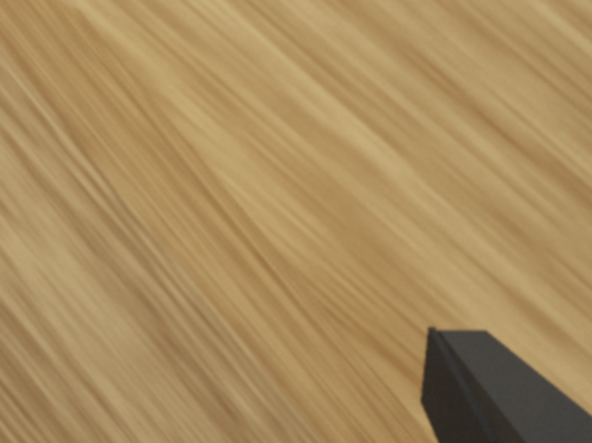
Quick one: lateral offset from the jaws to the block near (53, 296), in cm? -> left: 1.8 cm
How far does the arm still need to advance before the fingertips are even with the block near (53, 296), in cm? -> about 0.6 cm
